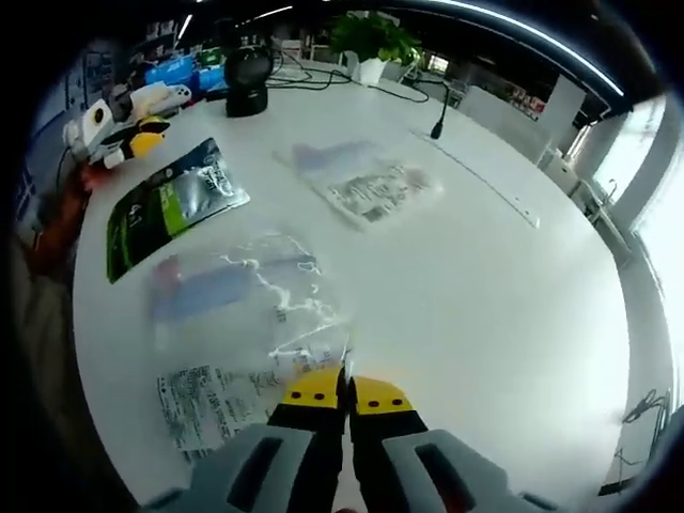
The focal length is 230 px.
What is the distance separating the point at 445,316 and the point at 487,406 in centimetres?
8.1

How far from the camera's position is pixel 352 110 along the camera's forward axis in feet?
1.260

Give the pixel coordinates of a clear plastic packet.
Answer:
(246, 305)

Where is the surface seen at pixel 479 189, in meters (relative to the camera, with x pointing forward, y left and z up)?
(0.293, -0.187, 0.112)

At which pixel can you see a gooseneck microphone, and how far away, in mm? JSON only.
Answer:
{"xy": [436, 131], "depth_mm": 369}

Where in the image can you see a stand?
(246,81)

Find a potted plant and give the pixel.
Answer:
(370, 37)

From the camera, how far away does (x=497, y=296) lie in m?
0.180

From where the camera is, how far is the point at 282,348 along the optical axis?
122 mm

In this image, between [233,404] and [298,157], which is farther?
[298,157]

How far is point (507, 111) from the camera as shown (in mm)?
652

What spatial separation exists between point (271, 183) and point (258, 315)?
138mm

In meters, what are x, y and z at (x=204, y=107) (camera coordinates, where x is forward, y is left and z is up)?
(0.334, 0.342, 0.355)

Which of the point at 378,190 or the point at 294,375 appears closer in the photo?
the point at 294,375

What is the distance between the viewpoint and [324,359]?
0.123 meters

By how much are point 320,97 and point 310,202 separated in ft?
1.306

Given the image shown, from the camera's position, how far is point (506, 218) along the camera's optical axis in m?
0.266

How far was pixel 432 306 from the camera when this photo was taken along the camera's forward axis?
6.38 inches

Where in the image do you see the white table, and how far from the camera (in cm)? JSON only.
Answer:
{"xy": [481, 279], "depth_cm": 18.8}

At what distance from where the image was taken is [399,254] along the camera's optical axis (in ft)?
0.605

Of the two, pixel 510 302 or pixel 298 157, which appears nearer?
pixel 510 302

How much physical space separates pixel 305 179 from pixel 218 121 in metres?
0.263

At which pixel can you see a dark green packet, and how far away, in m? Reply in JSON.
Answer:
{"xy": [170, 203], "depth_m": 0.154}
